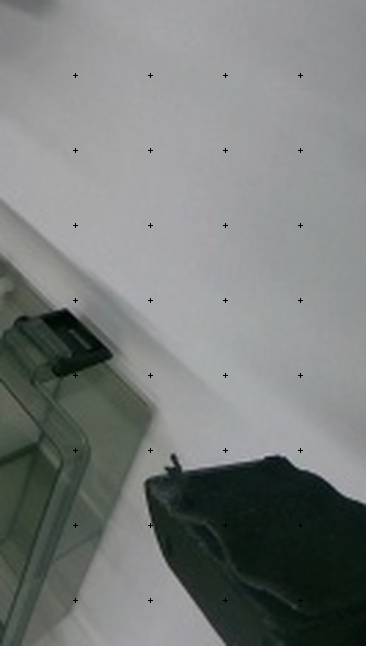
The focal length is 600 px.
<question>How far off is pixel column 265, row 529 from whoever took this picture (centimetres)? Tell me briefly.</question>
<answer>It's roughly 8.3 centimetres from the lens.</answer>
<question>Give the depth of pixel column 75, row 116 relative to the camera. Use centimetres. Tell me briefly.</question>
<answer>21.1 centimetres or so.</answer>
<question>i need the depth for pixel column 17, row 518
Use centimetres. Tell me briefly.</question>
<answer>23.4 centimetres or so.</answer>
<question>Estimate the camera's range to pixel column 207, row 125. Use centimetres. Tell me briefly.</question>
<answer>Around 17.4 centimetres.</answer>
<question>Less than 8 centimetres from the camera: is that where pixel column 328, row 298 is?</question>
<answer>No</answer>
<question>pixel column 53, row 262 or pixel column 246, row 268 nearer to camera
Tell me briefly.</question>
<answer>Pixel column 246, row 268, by the look of it.</answer>
